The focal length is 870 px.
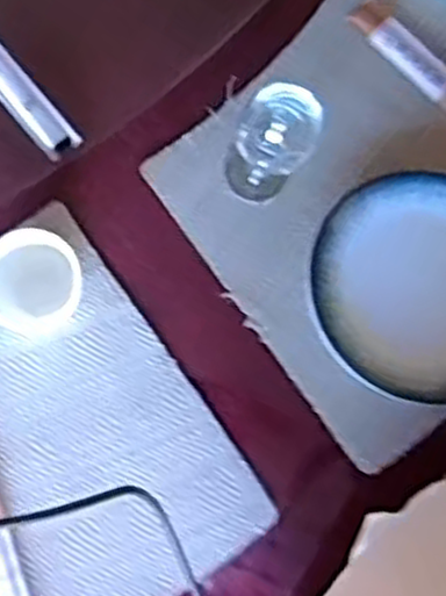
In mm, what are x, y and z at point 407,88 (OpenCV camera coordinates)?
(156, -178, 744)

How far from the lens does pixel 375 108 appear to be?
737mm

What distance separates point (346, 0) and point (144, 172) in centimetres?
23.4

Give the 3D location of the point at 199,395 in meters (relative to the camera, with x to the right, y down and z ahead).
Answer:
(-0.019, 0.074, 0.696)

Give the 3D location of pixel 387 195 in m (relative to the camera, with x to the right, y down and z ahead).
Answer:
(0.132, -0.084, 0.720)

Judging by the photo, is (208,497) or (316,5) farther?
(316,5)

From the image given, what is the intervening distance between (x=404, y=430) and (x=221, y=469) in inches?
5.60

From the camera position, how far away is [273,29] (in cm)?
77.0

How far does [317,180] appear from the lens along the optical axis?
717 mm

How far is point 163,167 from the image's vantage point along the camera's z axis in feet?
2.334

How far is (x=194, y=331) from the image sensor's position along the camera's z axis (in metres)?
0.701

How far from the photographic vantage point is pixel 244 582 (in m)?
0.690

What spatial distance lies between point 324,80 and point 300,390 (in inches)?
10.13

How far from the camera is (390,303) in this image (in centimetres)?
71.2

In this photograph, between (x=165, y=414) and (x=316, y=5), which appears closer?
(x=165, y=414)

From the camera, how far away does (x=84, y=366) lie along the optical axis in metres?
0.690

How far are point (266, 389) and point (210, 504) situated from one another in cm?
9.6

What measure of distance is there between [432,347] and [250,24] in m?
0.316

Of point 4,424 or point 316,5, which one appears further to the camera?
point 316,5

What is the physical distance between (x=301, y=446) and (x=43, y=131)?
1.038 feet

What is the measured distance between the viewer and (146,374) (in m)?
0.694
